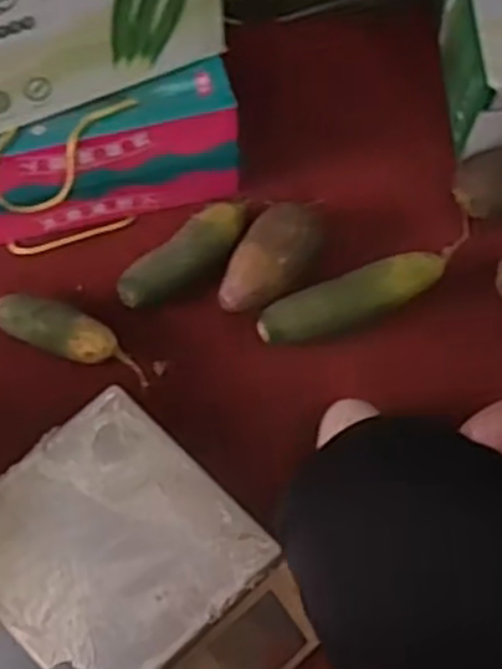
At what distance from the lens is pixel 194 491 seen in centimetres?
74.6

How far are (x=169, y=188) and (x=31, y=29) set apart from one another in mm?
237

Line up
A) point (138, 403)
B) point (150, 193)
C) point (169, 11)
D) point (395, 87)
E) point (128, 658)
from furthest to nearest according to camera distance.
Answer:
point (395, 87) > point (150, 193) > point (169, 11) > point (138, 403) > point (128, 658)

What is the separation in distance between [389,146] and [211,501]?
2.316 feet

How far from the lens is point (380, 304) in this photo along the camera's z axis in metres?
0.908

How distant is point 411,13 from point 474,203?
332 mm

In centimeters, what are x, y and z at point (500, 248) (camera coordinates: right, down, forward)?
(27.4, -9.3, 95.1)

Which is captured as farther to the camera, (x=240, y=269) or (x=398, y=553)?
(x=240, y=269)

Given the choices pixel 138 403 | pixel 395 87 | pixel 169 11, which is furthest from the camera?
pixel 395 87

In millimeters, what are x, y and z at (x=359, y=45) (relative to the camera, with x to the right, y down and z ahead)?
(149, -394, 1225)

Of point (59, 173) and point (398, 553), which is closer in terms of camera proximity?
point (398, 553)

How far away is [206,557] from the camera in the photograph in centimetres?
71.4

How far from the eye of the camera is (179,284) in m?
0.959

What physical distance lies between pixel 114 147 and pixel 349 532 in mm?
605

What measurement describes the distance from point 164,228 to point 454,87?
0.389 meters

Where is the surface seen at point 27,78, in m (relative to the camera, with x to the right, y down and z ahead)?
(-0.225, -0.254, 0.877)

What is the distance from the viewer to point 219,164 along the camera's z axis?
99.0cm

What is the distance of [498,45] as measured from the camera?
0.946 meters

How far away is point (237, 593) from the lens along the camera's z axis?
2.294ft

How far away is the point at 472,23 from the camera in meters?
0.978

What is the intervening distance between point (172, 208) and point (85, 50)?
0.205 metres

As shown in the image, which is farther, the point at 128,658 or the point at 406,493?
the point at 128,658

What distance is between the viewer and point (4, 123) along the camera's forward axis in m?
0.899
